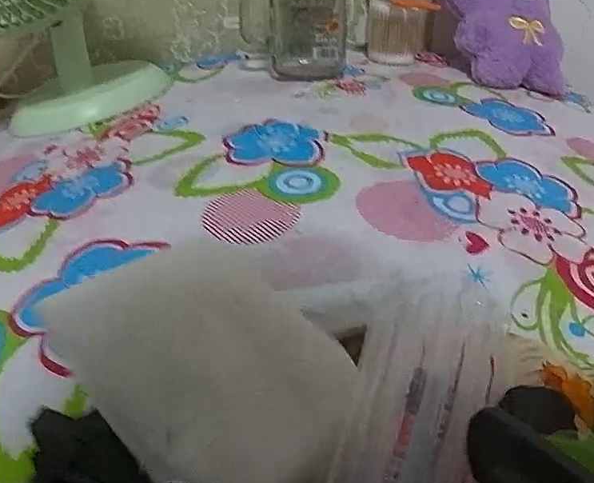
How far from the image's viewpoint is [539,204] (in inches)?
11.26

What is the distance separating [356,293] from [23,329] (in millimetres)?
155

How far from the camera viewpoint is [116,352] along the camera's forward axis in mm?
131

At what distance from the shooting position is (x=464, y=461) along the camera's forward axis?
11.5 cm

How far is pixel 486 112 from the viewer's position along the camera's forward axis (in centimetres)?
41.9

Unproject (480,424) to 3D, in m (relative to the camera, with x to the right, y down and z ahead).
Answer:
(0.044, 0.041, 0.104)

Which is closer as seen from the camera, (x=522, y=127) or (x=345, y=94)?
(x=522, y=127)

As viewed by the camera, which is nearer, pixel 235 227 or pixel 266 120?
pixel 235 227

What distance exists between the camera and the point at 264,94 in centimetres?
44.5

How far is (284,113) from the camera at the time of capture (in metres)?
0.402

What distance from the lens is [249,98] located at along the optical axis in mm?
438

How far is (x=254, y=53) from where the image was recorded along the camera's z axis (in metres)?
0.584

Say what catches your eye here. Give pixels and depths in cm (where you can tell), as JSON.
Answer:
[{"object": "clear plastic bag", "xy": [379, 449]}, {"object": "purple plush", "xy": [503, 17], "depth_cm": 46.9}, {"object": "flowered tablecloth", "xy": [300, 192], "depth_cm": 29.1}, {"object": "glass jar", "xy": [302, 17]}]

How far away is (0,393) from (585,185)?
0.377m

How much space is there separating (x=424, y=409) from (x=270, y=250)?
0.444 feet

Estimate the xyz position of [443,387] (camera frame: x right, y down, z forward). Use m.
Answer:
(0.041, 0.039, 0.128)

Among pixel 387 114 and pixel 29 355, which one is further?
pixel 387 114

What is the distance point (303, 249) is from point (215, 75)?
0.337m
